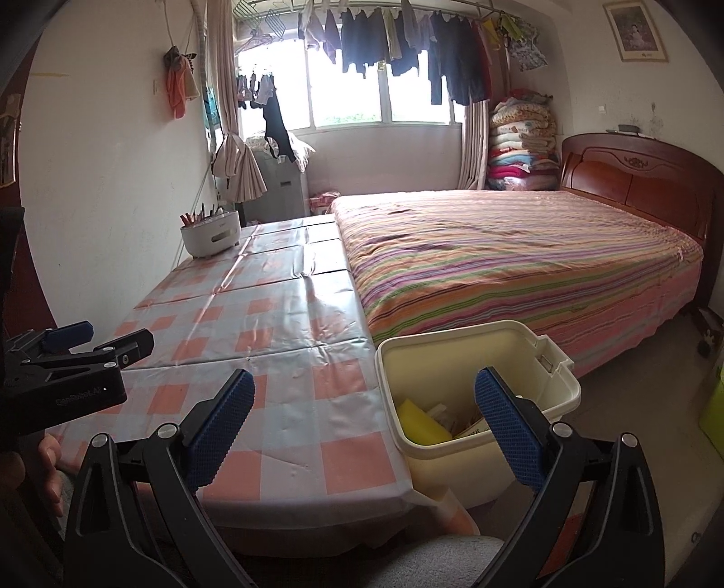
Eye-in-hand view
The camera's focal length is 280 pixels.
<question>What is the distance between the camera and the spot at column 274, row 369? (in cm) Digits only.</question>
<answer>32.3</answer>
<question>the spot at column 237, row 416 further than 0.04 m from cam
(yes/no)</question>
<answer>Yes.</answer>
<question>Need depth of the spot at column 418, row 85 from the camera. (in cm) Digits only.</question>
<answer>231.7</answer>
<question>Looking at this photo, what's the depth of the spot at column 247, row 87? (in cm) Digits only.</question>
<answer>145.8</answer>
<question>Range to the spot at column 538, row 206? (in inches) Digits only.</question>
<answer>47.6</answer>
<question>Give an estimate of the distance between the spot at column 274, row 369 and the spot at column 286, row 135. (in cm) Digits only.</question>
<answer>198.8</answer>
